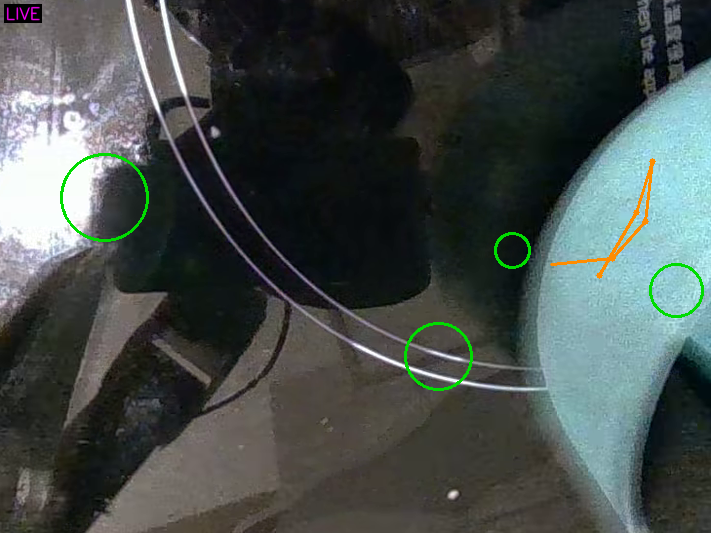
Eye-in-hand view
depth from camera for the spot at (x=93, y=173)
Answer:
The estimated depth of the spot at (x=93, y=173) from the camera is 12.0 centimeters.
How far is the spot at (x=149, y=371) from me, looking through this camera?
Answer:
In camera coordinates, the spot at (x=149, y=371) has a depth of 14.0 centimeters.
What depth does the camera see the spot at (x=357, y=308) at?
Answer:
The spot at (x=357, y=308) is at a depth of 14.4 centimeters.
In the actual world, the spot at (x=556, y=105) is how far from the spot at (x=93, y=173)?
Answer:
From the spot at (x=556, y=105) to the spot at (x=93, y=173) it is 9.3 centimeters.
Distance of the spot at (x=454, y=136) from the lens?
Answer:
The depth of the spot at (x=454, y=136) is 13.2 centimeters.
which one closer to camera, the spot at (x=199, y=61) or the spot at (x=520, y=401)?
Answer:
For the spot at (x=199, y=61) versus the spot at (x=520, y=401), closer to the camera is the spot at (x=199, y=61).
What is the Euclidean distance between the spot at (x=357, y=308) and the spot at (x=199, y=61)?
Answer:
The actual distance between the spot at (x=357, y=308) and the spot at (x=199, y=61) is close to 6.2 centimeters.
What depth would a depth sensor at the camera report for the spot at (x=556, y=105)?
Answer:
Measured from the camera, the spot at (x=556, y=105) is 13.4 centimeters away.
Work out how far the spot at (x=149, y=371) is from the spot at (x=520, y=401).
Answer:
The segment joining the spot at (x=149, y=371) and the spot at (x=520, y=401) has a length of 9.2 centimeters.
